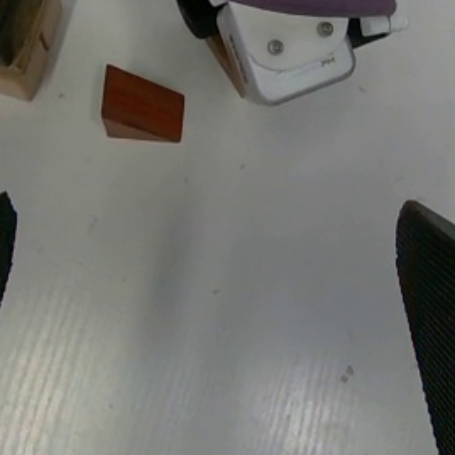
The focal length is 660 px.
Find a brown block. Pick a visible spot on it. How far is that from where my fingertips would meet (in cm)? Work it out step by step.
Where the fingertips would meet: pixel (201, 213), depth: about 14.9 cm
Brown block: pixel (141, 112), depth: about 36.2 cm
Forward = object depth - fingertip depth = 36.2 - 14.9 = 21.3 cm
Right of the fingertips: about -4.1 cm
Down from the fingertips: about -3.0 cm
Total distance = sqrt(forward^2 + right^2 + down^2) = sqrt(21.3^2 + (-4.1)^2 + (-3.0)^2) = 21.9 cm
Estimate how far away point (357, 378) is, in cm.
35.9
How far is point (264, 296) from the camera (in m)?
0.365
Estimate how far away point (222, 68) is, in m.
0.398
